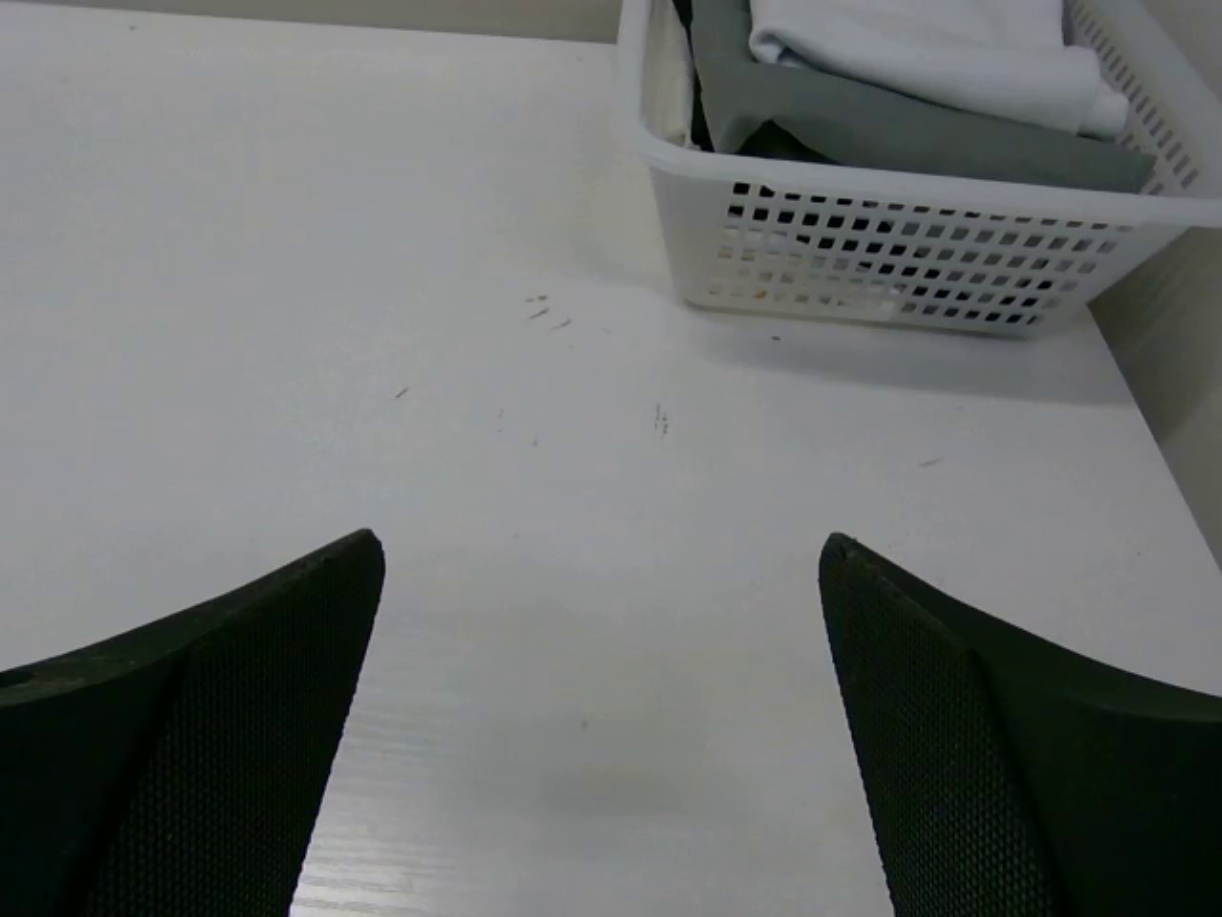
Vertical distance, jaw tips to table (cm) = 12.7
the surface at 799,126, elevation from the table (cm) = 10.2
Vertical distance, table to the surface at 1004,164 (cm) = 9.2
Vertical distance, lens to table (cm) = 25.8
